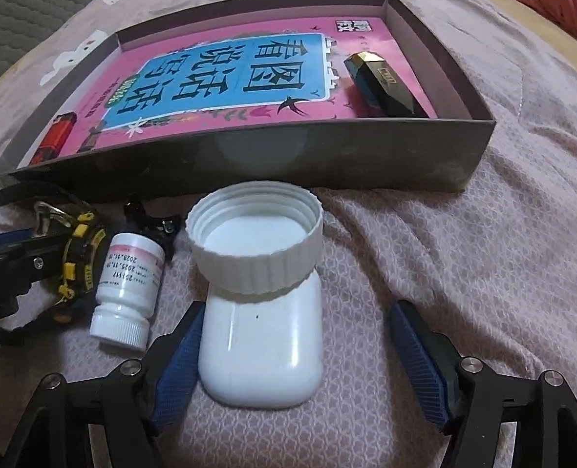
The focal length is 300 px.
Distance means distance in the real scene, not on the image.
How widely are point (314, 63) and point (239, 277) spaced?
161mm

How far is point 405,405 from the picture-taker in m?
0.086

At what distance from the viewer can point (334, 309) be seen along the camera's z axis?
0.110m

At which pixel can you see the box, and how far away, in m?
(262,165), 0.122 m

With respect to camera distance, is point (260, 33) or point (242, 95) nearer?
point (242, 95)

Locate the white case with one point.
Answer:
(262,346)

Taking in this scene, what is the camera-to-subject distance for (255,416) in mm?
90

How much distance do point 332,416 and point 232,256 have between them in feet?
0.206

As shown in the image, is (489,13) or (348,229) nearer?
(348,229)

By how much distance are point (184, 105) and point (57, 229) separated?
11.0 centimetres

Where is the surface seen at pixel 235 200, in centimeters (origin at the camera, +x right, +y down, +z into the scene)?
(-2.1, -1.3, 12.0)

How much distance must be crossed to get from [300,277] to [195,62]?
0.203 m

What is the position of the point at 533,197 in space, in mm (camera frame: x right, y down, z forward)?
(120, -17, 112)

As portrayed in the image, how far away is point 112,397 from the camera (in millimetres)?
60

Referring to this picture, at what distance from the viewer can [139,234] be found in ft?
0.387

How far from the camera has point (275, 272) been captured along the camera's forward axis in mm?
97

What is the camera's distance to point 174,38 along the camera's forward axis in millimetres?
257

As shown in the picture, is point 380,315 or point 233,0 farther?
point 233,0

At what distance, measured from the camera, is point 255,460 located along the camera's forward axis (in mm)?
80

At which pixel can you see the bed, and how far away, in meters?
(530, 257), 0.102 meters
